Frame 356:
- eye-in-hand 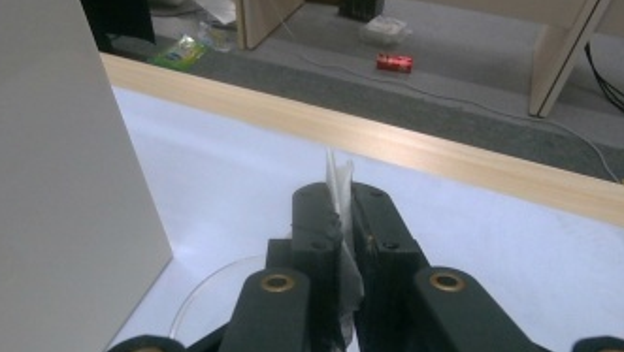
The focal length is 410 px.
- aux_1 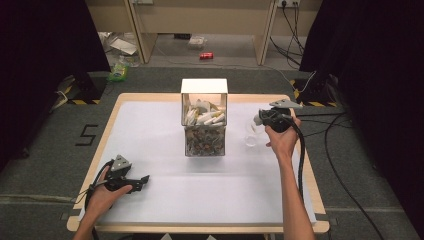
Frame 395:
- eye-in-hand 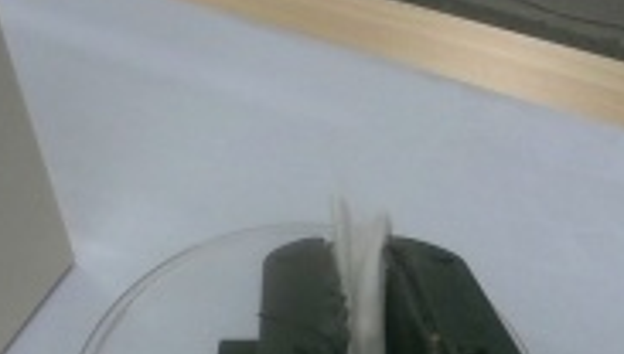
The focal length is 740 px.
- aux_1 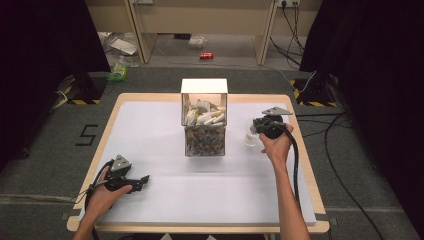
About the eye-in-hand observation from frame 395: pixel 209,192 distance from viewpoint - 0.9 feet.
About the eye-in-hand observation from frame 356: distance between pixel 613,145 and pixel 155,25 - 6.1 feet.
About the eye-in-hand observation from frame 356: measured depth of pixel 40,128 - 0.5 feet.
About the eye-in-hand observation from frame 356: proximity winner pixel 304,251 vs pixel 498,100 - Pixel 304,251.
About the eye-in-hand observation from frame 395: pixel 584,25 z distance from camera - 4.9 feet.
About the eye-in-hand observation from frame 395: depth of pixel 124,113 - 0.9 feet.
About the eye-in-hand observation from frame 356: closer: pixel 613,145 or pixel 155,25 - Pixel 613,145.
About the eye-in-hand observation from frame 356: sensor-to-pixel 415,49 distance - 5.9 feet.
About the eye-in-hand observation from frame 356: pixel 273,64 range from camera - 5.4 feet.
